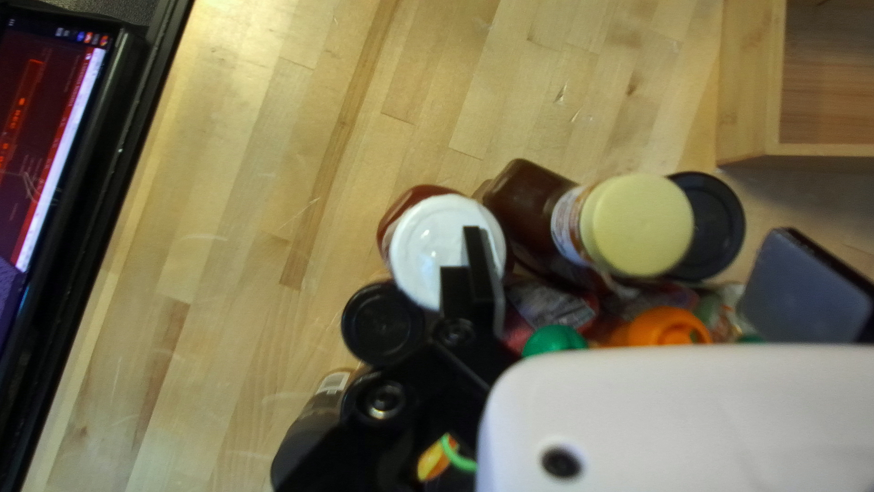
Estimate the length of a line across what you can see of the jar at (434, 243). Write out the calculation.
Actual size ≈ 5.1 cm
Edges: (389, 268), (491, 213)
Apparent size = √((491 − 389)² + (268 − 213)²) = 116 px
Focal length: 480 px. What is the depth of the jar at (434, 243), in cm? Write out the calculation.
Depth = focal length × actual size / apparent size = 480 × 5.1 / 116 = 21.1 cm
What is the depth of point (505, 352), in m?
0.101
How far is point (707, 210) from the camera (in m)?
0.236
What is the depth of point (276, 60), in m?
0.354
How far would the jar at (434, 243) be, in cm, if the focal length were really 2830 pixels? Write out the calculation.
Depth = focal length × actual size / apparent size = 2830 × 5.1 / 116 = 124.4 cm
